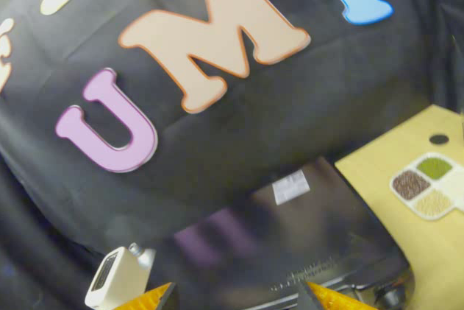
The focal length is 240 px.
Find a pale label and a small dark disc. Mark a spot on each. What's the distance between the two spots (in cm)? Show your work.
Pale label: at (291, 186), depth ≈ 32.3 cm
Small dark disc: at (438, 138), depth ≈ 44.9 cm
Offset in the image plane ≈ 46.9 cm
Depth offset = 44.9 − 32.3 = 12.6 cm
Total distance = √(offset in the image plane² + depth offset²) = √(46.9² + 12.6²) = 48.6 cm
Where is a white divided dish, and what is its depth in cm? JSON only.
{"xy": [433, 185], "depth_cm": 36.5}
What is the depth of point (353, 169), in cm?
57.8
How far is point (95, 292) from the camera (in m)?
0.466
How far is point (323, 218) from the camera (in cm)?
24.3
